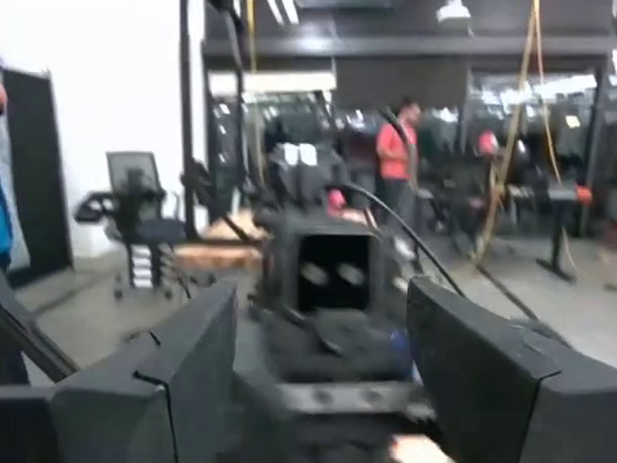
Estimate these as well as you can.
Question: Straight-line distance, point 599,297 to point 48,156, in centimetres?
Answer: Approximately 453.4 centimetres

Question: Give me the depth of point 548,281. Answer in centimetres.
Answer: Approximately 375.4 centimetres

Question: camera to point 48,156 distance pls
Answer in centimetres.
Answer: Approximately 323.7 centimetres

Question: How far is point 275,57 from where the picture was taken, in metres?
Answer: Approximately 3.662 metres

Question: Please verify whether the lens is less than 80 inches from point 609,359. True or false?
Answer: False

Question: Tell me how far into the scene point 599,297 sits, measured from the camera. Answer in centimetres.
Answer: Approximately 337.6 centimetres

